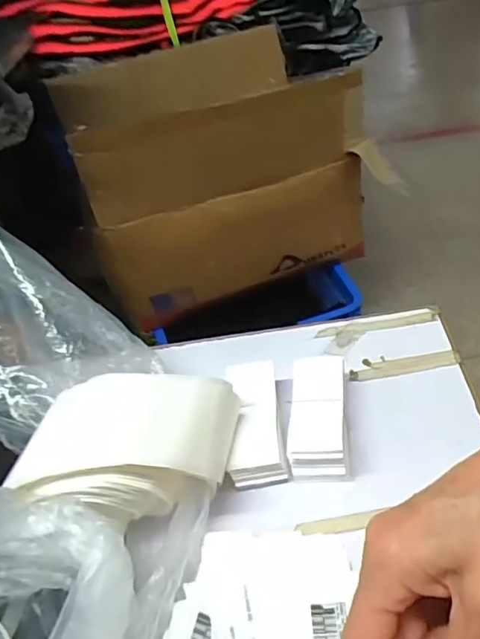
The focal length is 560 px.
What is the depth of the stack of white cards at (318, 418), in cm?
34.6
